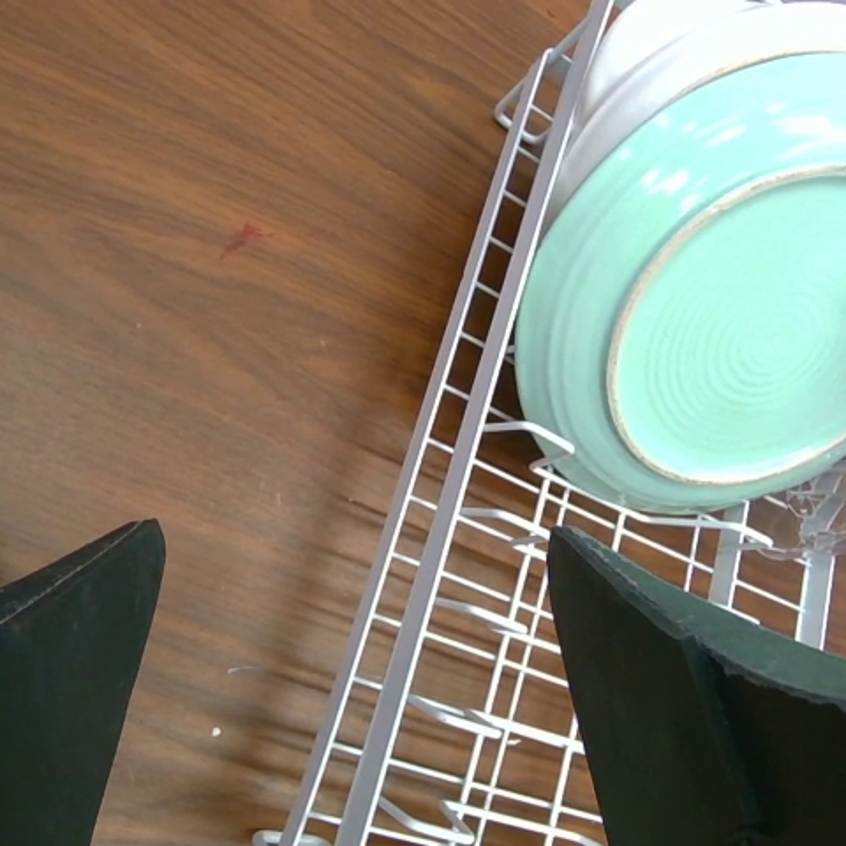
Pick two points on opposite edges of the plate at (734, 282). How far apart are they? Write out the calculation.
True size ≈ 18.0 cm
Edge pixels: (728, 76), (728, 504)
Apparent size = 504 − 76 = 428 px
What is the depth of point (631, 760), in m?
0.099
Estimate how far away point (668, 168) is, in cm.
23.8
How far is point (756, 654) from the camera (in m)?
0.080
